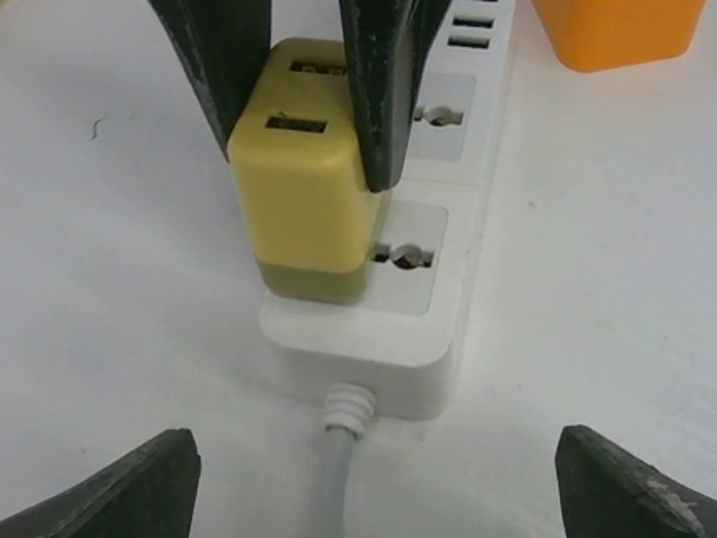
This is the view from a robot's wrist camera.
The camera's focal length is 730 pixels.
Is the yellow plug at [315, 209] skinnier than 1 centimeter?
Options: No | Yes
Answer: No
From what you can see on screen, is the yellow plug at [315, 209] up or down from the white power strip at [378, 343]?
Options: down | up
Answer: up
